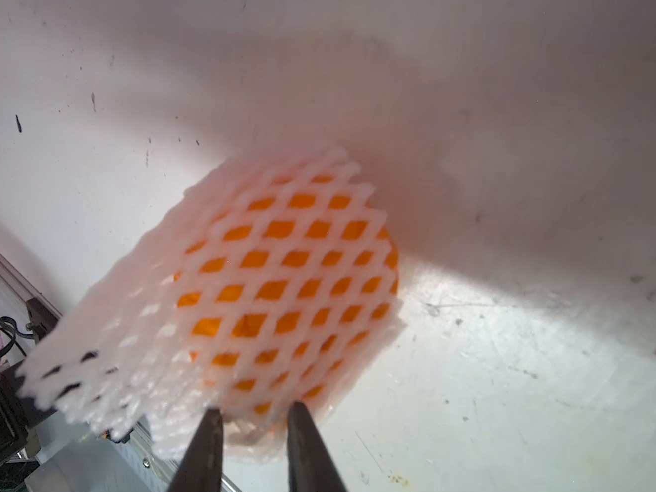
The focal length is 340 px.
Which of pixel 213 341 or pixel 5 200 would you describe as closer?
pixel 213 341

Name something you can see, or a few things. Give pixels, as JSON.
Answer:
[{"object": "foam net", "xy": [127, 346]}]

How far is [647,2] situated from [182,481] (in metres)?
0.14

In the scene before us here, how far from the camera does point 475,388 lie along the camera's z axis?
139 mm

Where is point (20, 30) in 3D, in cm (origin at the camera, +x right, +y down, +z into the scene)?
(-22.2, -14.7, 19.7)

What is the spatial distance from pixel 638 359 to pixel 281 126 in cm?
13.0

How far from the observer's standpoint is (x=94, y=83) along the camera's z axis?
17.8cm

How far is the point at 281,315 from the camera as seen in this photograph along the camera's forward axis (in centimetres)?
9.5

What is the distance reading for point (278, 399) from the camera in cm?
9.6

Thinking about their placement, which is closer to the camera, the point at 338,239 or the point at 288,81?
the point at 338,239

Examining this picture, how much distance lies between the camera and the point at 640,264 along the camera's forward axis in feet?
0.35

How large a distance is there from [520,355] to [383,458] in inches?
3.27

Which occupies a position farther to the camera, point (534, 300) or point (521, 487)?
point (521, 487)

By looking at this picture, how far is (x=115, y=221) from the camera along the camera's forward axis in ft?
0.71

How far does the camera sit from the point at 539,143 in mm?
105

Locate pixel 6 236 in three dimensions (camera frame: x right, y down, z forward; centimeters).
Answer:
(-39.8, -1.1, 34.3)

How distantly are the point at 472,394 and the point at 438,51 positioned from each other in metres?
0.11

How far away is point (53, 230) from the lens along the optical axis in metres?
0.27
